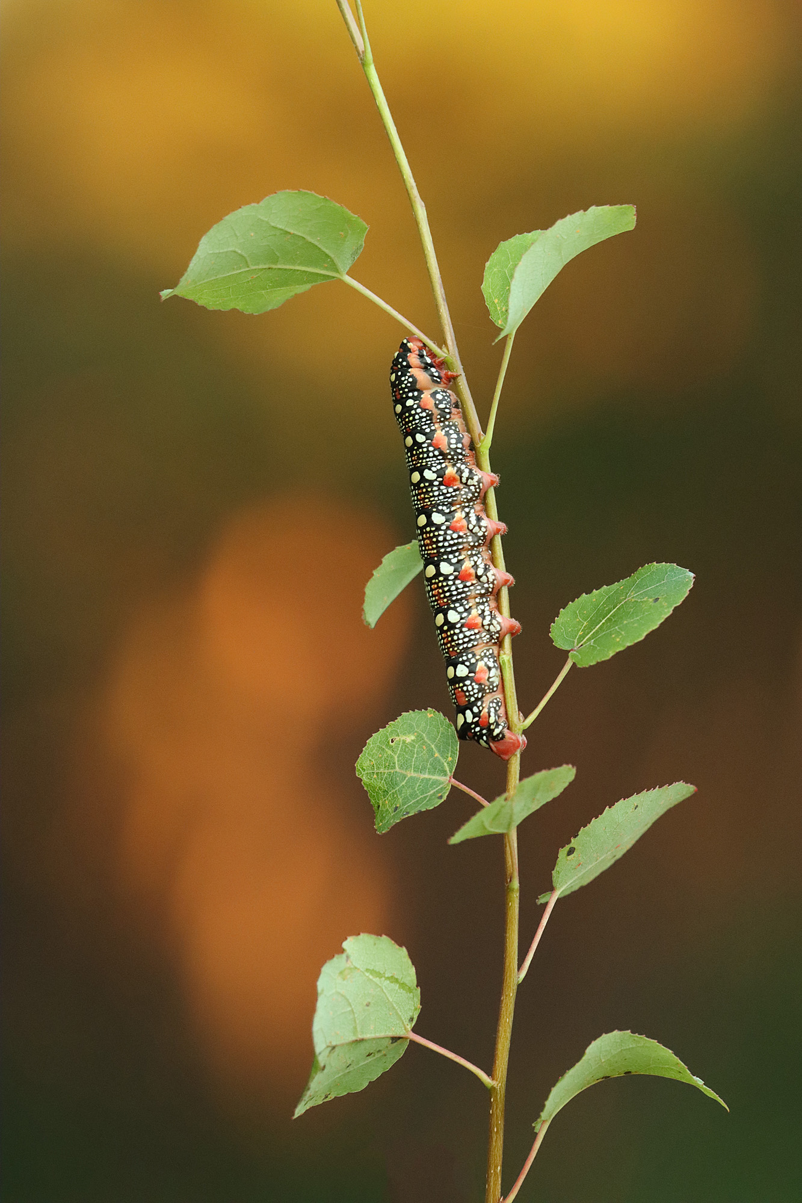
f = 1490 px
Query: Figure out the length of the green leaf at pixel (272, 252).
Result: I'd say 1.4 inches.
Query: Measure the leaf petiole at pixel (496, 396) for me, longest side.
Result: I make the leaf petiole at pixel (496, 396) about 0.9 inches.
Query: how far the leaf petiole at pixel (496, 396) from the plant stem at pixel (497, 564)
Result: Somewhere around 1.2 inches.
